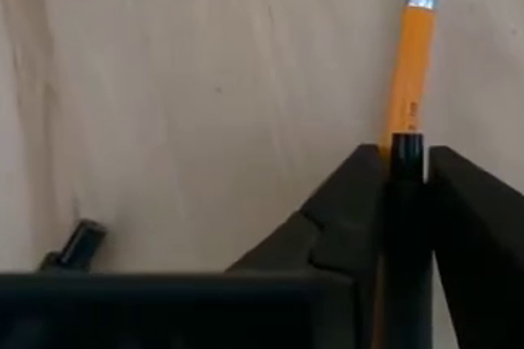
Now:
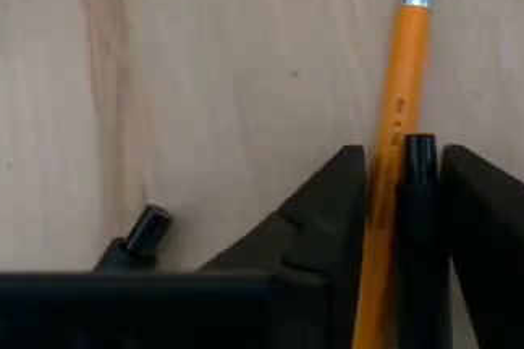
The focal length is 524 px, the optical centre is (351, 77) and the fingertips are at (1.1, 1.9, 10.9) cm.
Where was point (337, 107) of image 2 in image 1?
[261, 121]
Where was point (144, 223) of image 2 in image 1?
[78, 238]
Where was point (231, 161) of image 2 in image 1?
[161, 174]
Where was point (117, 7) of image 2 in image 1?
[39, 16]
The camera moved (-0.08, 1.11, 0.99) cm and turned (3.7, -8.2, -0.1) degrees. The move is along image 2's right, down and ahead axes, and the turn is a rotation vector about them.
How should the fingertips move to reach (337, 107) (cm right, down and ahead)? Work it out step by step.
Match in image 1: (261, 121)
Lens distortion: small
Corrected for the turn = (261, 121) rotated by (-3.7, 8.2, 0.1) degrees = (336, 154)
Shift in y = 154 - 107 = 47 px
Pixels from centre = 154 - 77 = 77 px
Depth = (focal length * move down - pixels from centre * move ahead) / shift = (524 * 1.11 - 77 * 0.99) / 47 = (581.64 - 76.23) / 47 = 505.41 / 47 = 10.8 cm
Right of the camera = (x - centre x) * depth / focal length = (337 - 351) * 10.8 / 524 = -0.3 cm
Down from the camera = (y - centre y) * depth / focal length = (107 - 77) * 10.8 / 524 = 0.6 cm
Offset = (right, down, depth) - fingertips = (-0.3, 0.6, 10.8) - (1.1, 1.9, 10.9) = (-1.4, -1.3, -0.1) cm
Would closing now pinch that exact spot? maybe
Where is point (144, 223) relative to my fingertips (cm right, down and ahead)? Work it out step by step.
Match in image 1: (78, 238)
Lens distortion: small
Corrected for the turn = (78, 238) rotated by (-3.7, 8.2, 0.1) degrees = (162, 264)
Shift in y = 264 - 223 = 41 px
Pixels from centre = 264 - 77 = 187 px
Depth = (focal length * move down - pixels from centre * move ahead) / shift = (524 * 1.11 - 187 * 0.99) / 41 = (581.64 - 185.13) / 41 = 396.51 / 41 = 9.7 cm
Right of the camera = (x - centre x) * depth / focal length = (144 - 351) * 9.7 / 524 = -3.8 cm
Down from the camera = (y - centre y) * depth / focal length = (223 - 77) * 9.7 / 524 = 2.7 cm
Offset = (right, down, depth) - fingertips = (-3.8, 2.7, 9.7) - (1.1, 1.9, 10.9) = (-4.9, 0.8, -1.2) cm
Would closing now pinch that exact spot? maybe
